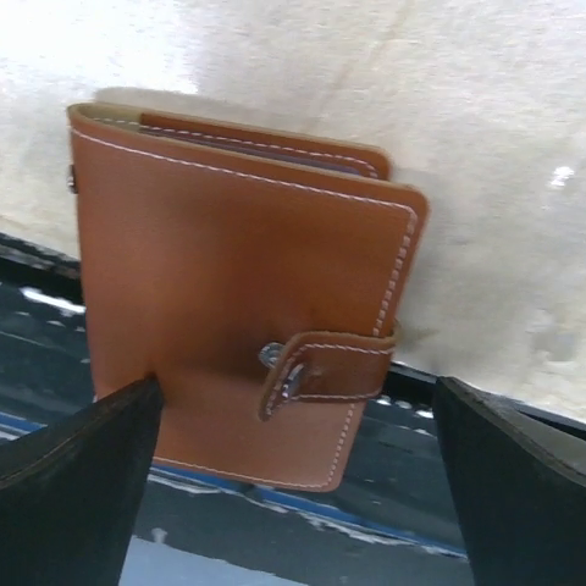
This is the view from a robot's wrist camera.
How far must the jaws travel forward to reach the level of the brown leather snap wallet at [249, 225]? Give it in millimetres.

7 mm

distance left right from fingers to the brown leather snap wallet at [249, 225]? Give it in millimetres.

left 9 mm

